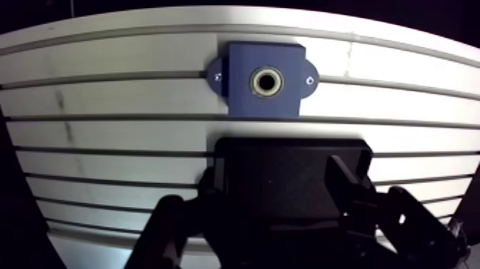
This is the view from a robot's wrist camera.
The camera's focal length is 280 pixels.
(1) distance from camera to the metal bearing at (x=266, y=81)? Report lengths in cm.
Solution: The metal bearing at (x=266, y=81) sits about 26.6 cm away.
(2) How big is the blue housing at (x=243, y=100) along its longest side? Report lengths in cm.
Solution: My estimate is 12.0 cm.
